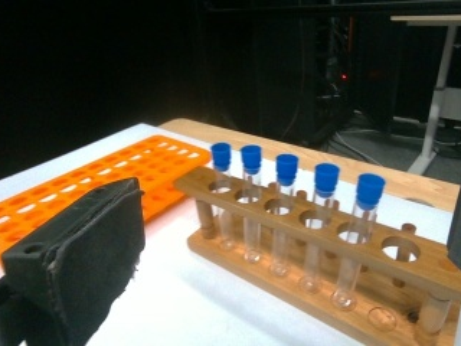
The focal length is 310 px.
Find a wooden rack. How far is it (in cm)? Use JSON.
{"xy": [379, 322], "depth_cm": 23.0}
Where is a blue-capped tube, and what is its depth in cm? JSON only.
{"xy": [356, 234], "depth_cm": 20.7}
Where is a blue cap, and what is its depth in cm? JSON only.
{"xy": [285, 159], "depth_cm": 22.3}
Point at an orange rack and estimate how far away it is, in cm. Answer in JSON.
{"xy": [159, 159], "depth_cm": 41.0}
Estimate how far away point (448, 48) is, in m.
1.37
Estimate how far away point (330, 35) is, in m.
1.94
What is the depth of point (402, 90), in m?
2.06
